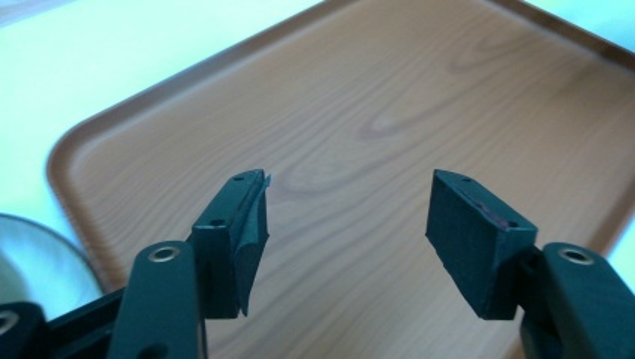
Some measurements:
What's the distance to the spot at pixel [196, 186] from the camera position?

7.7 inches

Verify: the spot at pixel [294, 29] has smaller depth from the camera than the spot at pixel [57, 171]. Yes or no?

No

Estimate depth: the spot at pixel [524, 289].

2.8 inches

